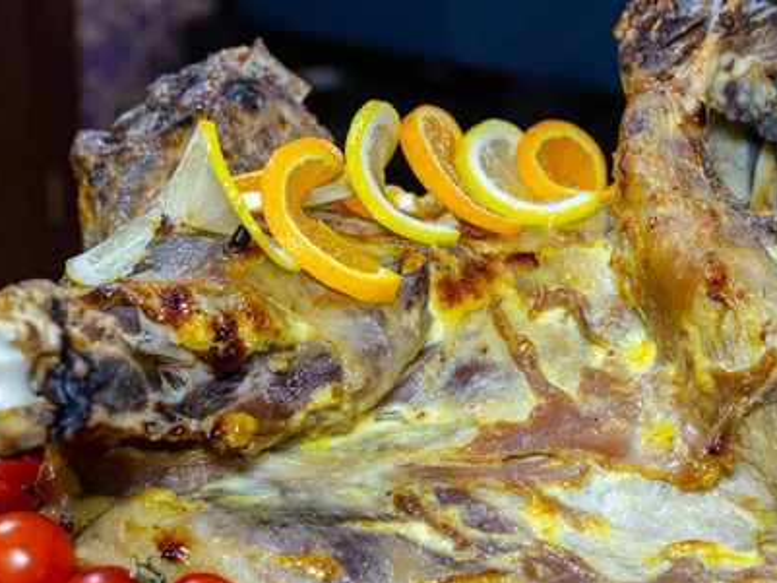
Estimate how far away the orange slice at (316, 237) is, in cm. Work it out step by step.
Endpoints: (300, 139), (379, 304)
Real size: about 6.1 cm
Apparent size = sqrt((379 - 300)^2 + (304 - 139)^2) = 183 px
Focal length: about 2100 px
Depth = focal length * real size / apparent size = 2100 * 6.1 / 183 = 70.0 cm
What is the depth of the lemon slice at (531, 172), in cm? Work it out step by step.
Endpoints: (455, 169), (606, 169)
Real size: about 5.6 cm
Apparent size = 606 - 455 = 151 px
Depth = focal length * real size / apparent size = 2100 * 5.6 / 151 = 77.9 cm
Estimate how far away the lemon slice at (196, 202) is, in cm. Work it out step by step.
Endpoints: (65, 265), (298, 267)
Real size: about 7.7 cm
Apparent size = sqrt((298 - 65)^2 + (267 - 265)^2) = 233 px
Depth = focal length * real size / apparent size = 2100 * 7.7 / 233 = 69.4 cm
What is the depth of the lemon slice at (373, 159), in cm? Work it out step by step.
Endpoints: (367, 102), (441, 244)
Real size: about 5.6 cm
Apparent size = sqrt((441 - 367)^2 + (244 - 102)^2) = 160 px
Depth = focal length * real size / apparent size = 2100 * 5.6 / 160 = 73.5 cm
